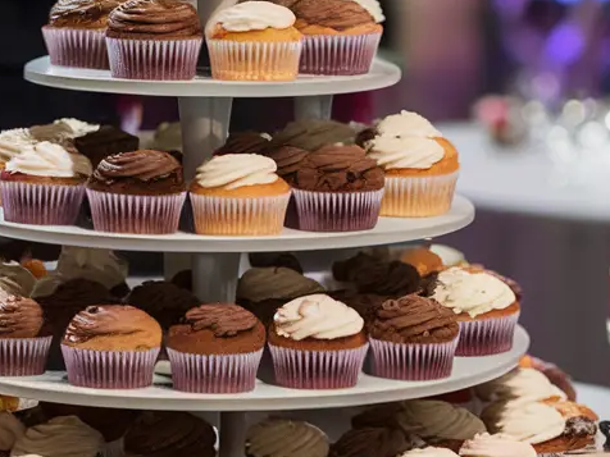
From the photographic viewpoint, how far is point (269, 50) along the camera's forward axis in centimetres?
217

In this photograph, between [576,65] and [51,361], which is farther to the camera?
[576,65]

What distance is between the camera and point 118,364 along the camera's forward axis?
207 cm

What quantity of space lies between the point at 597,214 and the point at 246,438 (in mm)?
2011

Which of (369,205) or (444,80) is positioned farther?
(444,80)

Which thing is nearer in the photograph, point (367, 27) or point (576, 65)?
point (367, 27)

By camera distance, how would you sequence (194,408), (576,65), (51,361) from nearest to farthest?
1. (194,408)
2. (51,361)
3. (576,65)

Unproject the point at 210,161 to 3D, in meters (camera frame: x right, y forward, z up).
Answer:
(-0.11, 2.18, 0.08)

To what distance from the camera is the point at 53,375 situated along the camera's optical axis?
2.16m

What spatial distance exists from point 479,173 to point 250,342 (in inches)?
105

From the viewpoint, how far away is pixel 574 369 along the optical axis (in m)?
4.05

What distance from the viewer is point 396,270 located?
2345mm

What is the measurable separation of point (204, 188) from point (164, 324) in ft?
0.61

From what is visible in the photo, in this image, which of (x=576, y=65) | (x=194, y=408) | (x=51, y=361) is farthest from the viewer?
(x=576, y=65)

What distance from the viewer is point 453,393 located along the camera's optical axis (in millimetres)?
2420

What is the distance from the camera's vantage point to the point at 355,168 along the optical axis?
2208 millimetres

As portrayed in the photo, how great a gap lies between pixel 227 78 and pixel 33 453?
1.58ft

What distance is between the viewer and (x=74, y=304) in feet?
7.38

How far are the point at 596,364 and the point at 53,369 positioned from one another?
1957mm

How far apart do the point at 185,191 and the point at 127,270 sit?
357mm

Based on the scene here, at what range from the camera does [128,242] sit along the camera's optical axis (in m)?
2.05

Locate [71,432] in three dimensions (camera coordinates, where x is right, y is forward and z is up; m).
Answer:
(-0.27, 2.14, -0.23)

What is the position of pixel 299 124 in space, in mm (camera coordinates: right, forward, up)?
(-7, 2389, 133)
